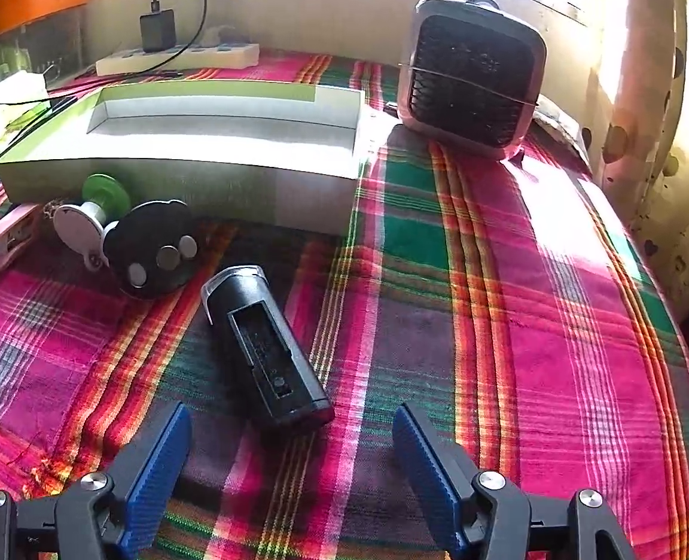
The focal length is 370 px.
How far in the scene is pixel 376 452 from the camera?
0.12m

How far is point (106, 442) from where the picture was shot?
99 mm

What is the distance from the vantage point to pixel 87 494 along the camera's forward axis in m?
0.05

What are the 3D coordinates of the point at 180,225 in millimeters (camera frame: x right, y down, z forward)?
(-72, -26, 151)

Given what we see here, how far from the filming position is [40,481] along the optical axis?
81 millimetres

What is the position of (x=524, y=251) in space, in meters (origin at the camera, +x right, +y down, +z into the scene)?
(0.116, -0.020, 0.216)

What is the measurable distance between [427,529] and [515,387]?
7.4 cm

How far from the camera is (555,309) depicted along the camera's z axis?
184 mm

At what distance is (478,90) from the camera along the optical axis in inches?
10.08

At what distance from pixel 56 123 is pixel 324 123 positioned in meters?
0.23

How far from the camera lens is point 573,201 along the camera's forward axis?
292mm

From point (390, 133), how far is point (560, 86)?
43.0 cm

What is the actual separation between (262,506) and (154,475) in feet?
0.14

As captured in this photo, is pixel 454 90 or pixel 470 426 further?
pixel 454 90

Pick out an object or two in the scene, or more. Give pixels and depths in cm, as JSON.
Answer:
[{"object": "black case", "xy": [268, 347], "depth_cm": 11.7}]

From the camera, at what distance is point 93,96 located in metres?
0.25

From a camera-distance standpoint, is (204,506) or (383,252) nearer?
(204,506)
